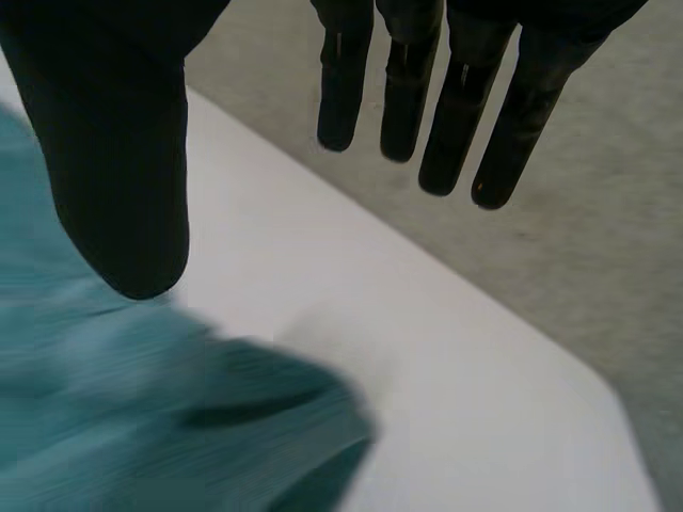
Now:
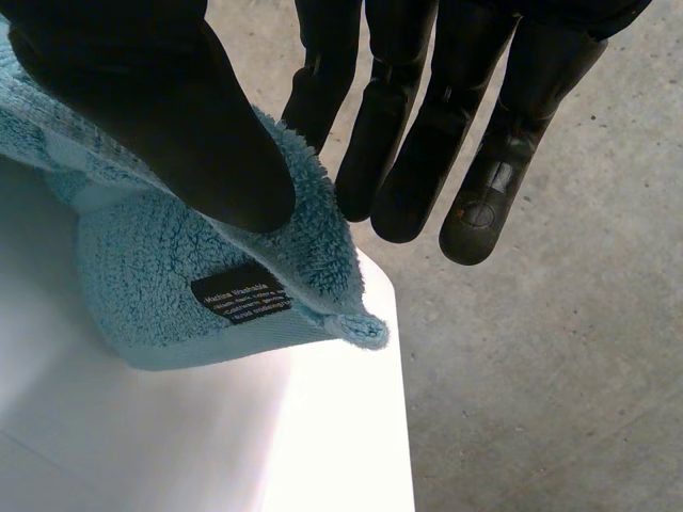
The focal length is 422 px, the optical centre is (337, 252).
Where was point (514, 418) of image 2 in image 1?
out of view
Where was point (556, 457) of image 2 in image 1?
out of view
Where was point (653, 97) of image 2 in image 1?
out of view
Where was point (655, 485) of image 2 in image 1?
out of view
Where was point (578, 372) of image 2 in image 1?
out of view
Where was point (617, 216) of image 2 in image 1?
out of view
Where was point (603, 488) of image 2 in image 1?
out of view
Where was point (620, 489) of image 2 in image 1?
out of view
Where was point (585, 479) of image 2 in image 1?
out of view
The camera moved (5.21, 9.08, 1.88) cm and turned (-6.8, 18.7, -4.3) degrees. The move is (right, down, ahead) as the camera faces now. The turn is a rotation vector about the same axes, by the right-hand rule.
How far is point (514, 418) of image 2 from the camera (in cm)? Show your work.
Match in image 1: out of view, so can't triangulate
Depth ≈ 81.4 cm
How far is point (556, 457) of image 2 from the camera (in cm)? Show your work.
Match in image 1: out of view, so can't triangulate
Depth ≈ 83.8 cm
